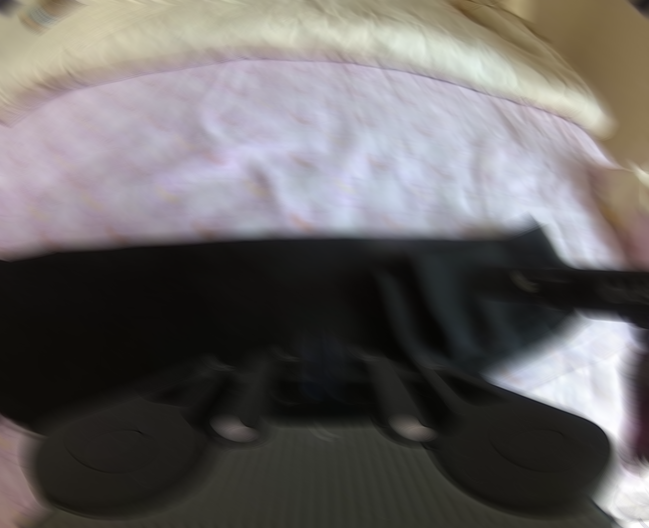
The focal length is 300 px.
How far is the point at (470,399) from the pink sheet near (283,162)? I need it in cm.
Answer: roughly 28.3cm
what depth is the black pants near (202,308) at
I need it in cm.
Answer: 20.7cm or so.
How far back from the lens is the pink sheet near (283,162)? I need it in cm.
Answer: That's 30.0cm.
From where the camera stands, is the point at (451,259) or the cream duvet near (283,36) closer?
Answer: The point at (451,259) is closest.
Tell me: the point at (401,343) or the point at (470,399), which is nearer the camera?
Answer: The point at (470,399), it seems.
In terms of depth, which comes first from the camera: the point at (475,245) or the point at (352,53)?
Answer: The point at (475,245) is nearer.
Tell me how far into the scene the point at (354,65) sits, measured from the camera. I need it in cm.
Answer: Roughly 45.4cm.
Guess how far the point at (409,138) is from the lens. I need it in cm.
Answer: The camera is 36.3cm from the point at (409,138).
